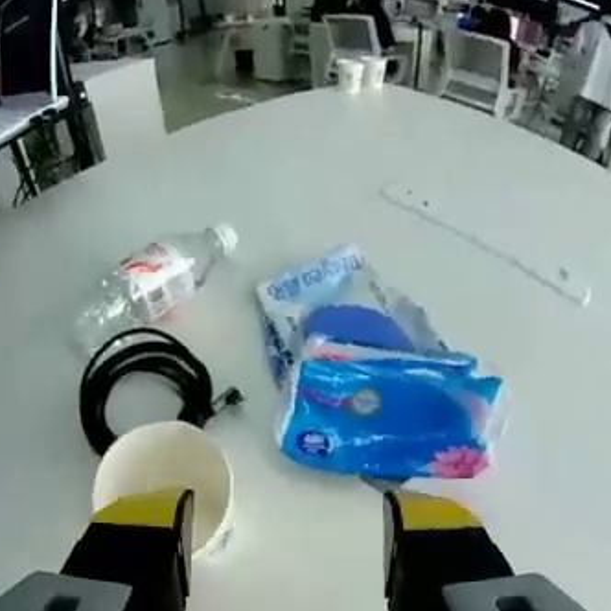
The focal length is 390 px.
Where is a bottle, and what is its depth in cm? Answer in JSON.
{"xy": [151, 282], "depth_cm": 30.6}
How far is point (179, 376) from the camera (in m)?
0.289
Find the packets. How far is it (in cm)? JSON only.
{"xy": [385, 400], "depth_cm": 23.7}
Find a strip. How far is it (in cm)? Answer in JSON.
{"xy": [486, 240], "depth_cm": 41.1}
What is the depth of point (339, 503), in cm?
22.8
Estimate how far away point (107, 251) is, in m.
0.419
